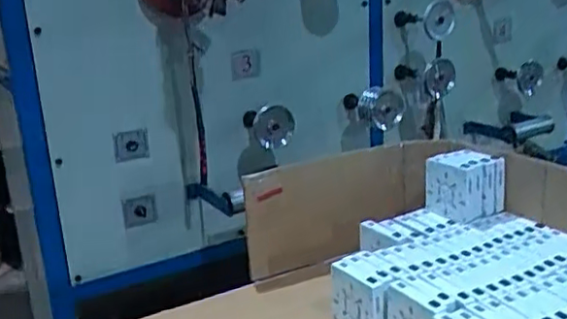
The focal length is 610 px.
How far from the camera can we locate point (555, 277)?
29.66 inches

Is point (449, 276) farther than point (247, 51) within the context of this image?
No

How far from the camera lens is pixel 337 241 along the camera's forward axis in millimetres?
1105

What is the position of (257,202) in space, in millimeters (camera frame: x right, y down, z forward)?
(-42, 69, 989)

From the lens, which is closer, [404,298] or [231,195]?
[404,298]

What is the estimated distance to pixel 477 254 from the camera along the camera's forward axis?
82.2 cm

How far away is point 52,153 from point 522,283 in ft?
5.967

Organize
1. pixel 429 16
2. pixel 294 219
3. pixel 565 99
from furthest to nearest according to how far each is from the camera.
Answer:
pixel 565 99 → pixel 429 16 → pixel 294 219

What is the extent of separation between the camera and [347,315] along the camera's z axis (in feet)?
2.684

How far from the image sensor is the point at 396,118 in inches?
67.07

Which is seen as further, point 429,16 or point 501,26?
point 501,26

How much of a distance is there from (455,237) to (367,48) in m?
1.233

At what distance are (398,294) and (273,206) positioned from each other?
0.304m

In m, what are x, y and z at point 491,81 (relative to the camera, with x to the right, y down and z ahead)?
(0.698, -0.260, 2.050)

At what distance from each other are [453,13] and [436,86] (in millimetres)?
209

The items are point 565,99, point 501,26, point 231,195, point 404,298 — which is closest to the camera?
point 404,298

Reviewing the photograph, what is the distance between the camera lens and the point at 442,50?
173.5cm

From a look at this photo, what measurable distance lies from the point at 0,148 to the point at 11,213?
1.025 feet

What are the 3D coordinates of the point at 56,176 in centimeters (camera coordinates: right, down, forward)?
(-82.5, 6.4, 222.4)

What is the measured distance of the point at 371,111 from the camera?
163.2 cm

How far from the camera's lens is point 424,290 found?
2.456 ft

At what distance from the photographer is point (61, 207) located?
2247 mm

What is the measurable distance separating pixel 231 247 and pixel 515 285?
40.43 inches
